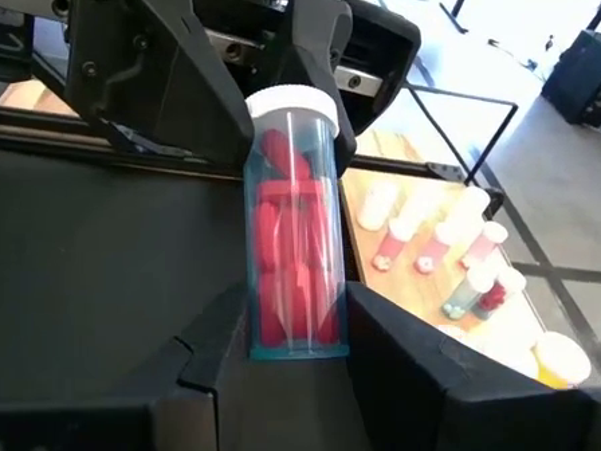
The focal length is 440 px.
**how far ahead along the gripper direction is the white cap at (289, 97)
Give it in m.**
Approx. 0.020 meters.

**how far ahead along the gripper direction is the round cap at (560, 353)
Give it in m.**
Approx. 0.217 meters.

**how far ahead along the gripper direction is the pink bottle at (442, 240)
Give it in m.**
Approx. 0.334 meters.

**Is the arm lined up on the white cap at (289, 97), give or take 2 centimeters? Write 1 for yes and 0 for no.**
0

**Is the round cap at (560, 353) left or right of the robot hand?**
Right.

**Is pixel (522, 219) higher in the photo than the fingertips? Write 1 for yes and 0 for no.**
1.

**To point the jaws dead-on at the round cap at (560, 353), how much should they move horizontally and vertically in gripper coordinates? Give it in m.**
Right by 0.246 meters and down by 0.177 meters.

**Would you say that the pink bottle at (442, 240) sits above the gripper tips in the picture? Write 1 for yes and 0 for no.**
1.

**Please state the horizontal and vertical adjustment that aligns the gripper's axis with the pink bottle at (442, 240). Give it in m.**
Right by 0.177 meters and down by 0.119 meters.

